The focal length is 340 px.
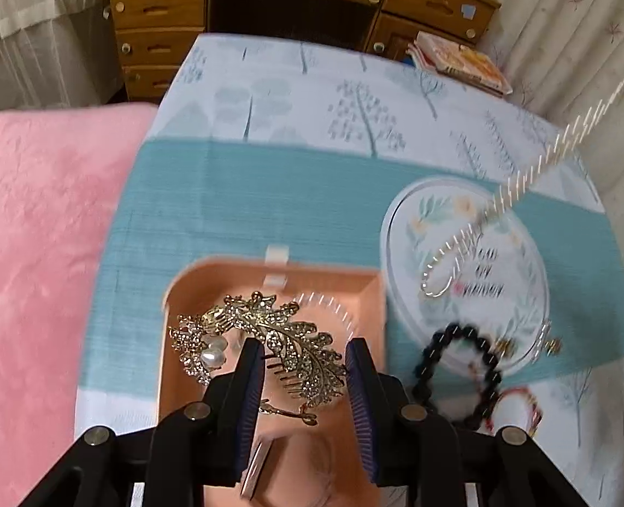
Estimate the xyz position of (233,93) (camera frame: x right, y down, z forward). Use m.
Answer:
(-0.084, -0.174, 0.328)

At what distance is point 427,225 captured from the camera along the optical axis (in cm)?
29.7

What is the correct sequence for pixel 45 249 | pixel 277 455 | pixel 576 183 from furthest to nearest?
pixel 576 183
pixel 45 249
pixel 277 455

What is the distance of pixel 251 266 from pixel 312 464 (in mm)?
136

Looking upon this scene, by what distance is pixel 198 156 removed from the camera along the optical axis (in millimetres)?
284

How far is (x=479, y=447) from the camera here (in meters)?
0.07

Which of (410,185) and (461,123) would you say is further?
(461,123)

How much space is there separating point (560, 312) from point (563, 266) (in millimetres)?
63

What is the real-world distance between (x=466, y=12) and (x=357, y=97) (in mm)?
767

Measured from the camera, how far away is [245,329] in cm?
13.7

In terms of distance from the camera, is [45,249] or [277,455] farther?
[45,249]

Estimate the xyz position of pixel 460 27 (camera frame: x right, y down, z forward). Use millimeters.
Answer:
(454, -688, 776)

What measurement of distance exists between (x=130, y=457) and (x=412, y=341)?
0.22 m

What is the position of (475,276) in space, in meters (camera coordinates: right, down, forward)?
(0.151, 0.020, 0.284)

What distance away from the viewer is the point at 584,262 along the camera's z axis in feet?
1.10

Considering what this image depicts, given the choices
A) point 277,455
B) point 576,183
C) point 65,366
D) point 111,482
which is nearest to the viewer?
point 111,482

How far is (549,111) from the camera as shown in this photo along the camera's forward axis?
626 mm

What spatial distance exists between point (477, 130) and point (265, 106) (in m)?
0.28

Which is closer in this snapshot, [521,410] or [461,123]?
[521,410]

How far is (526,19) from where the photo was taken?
629 millimetres

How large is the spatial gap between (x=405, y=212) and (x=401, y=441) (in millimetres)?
252

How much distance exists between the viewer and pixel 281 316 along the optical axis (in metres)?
0.14

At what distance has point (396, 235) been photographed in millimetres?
285
